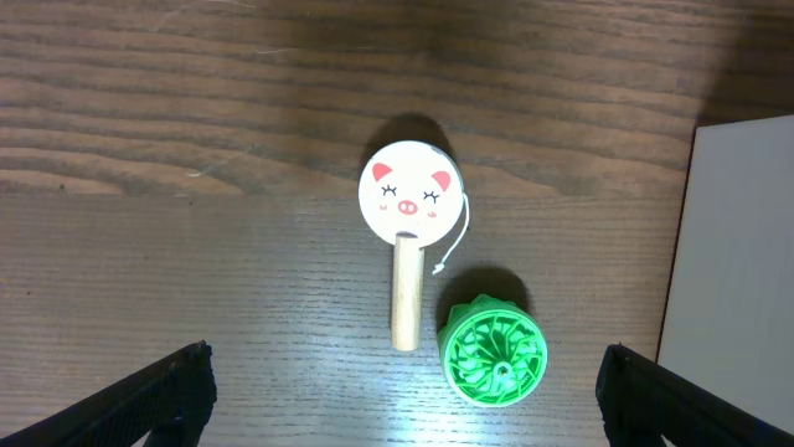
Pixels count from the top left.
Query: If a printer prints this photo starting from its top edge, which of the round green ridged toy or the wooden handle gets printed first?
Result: The wooden handle.
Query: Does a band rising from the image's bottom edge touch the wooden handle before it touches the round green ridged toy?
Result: No.
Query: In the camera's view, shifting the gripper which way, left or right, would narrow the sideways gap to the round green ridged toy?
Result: Right.
